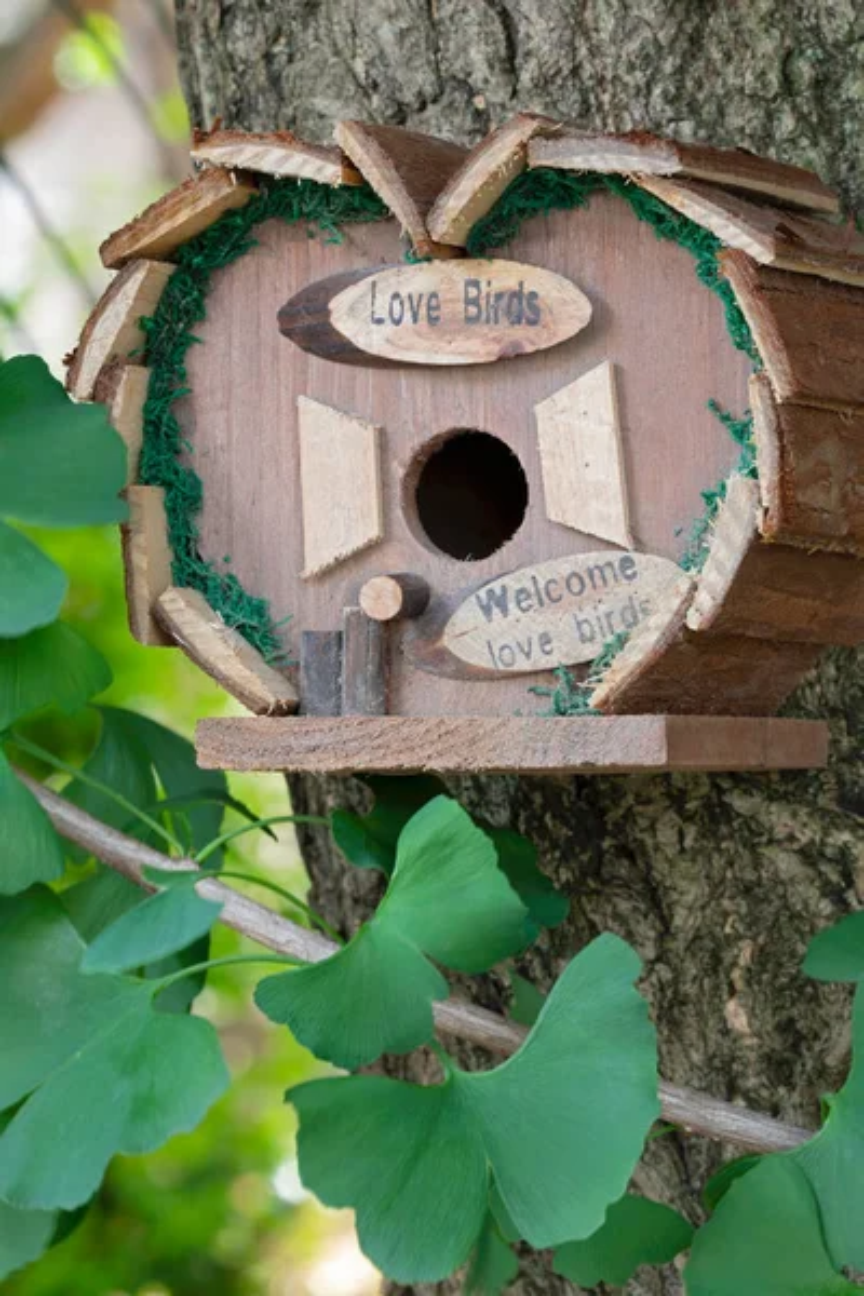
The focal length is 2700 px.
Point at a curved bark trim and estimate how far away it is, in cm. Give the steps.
Pixel: (683, 163)
Edge pixels: (532, 141), (837, 195)
Size in pixels = √((837 − 532)² + (195 − 141)²) = 310 px
Actual size ≈ 7.9 cm
Distance = focal length × actual size ÷ size in pixels = 2700 × 7.9 ÷ 310 = 68.8 cm
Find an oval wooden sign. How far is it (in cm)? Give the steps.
Pixel: (437, 314)
Edge pixels: (279, 320), (590, 305)
Size in pixels = √((590 − 279)² + (320 − 305)²) = 311 px
Actual size ≈ 8.5 cm
Distance = focal length × actual size ÷ size in pixels = 2700 × 8.5 ÷ 311 = 73.8 cm
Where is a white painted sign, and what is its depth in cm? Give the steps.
Pixel: (558, 610)
Edge pixels: (446, 646), (681, 571)
Size in pixels = √((681 − 446)² + (646 − 571)²) = 247 px
Actual size ≈ 6.6 cm
Distance = focal length × actual size ÷ size in pixels = 2700 × 6.6 ÷ 247 = 72.1 cm
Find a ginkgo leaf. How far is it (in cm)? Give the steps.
Pixel: (495, 1130)
Edge pixels: (327, 1204), (655, 1044)
Size in pixels = √((655 − 327)² + (1204 − 1044)²) = 365 px
Actual size ≈ 9.0 cm
Distance = focal length × actual size ÷ size in pixels = 2700 × 9.0 ÷ 365 = 66.6 cm
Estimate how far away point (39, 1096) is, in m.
0.687
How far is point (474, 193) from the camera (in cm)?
70.9
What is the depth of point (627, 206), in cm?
71.2
